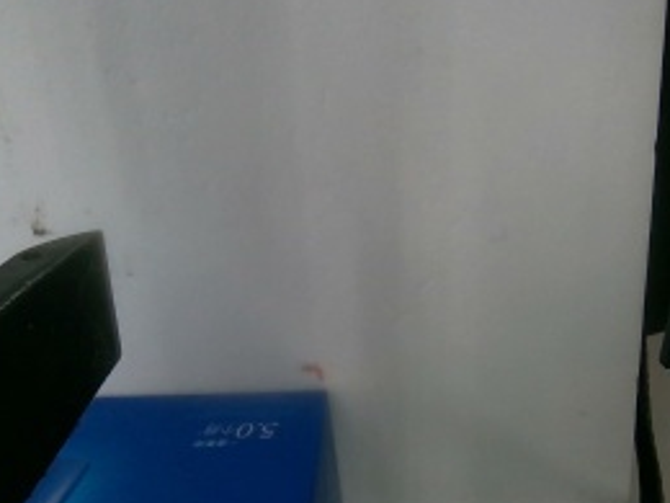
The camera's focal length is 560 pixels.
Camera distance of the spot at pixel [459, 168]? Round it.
It's roughly 22 centimeters from the lens.
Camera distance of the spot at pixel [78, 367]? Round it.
It's roughly 8 centimeters from the lens.
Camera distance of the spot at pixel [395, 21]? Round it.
It's roughly 21 centimeters from the lens.
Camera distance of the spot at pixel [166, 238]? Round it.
It's roughly 24 centimeters from the lens.
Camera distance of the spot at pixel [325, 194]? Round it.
It's roughly 23 centimeters from the lens.
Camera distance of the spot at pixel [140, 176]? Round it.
It's roughly 23 centimeters from the lens.
